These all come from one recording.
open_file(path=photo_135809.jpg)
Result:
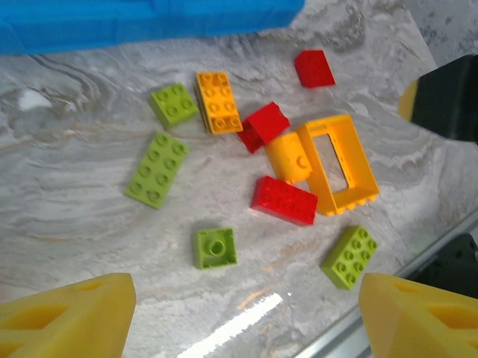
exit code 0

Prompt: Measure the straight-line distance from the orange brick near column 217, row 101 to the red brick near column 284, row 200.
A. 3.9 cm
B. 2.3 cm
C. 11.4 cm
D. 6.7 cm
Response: C

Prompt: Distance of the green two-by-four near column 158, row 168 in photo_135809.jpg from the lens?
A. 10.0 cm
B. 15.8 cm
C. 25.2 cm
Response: C

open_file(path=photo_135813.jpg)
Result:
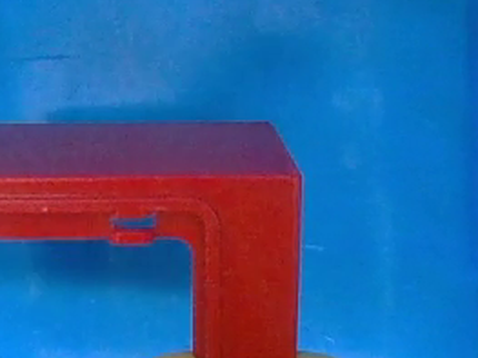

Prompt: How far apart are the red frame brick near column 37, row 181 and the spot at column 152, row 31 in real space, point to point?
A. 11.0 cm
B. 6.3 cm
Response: B

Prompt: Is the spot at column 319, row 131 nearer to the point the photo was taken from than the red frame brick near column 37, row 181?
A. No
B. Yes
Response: A

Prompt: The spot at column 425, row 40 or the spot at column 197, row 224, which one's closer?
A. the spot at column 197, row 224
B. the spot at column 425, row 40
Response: A

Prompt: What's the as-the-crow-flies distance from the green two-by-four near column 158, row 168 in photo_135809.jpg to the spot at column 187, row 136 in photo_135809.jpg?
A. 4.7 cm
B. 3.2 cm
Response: A

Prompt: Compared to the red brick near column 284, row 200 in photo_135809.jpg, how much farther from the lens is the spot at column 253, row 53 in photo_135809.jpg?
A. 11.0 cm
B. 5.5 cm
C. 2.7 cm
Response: B

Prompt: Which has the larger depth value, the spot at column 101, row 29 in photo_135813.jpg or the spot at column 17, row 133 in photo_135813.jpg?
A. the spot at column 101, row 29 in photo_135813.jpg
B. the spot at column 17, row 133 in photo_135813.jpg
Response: A

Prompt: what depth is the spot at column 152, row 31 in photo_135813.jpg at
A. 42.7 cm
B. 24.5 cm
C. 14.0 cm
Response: C

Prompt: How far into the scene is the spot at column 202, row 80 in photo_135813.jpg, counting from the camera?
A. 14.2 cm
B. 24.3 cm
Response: A

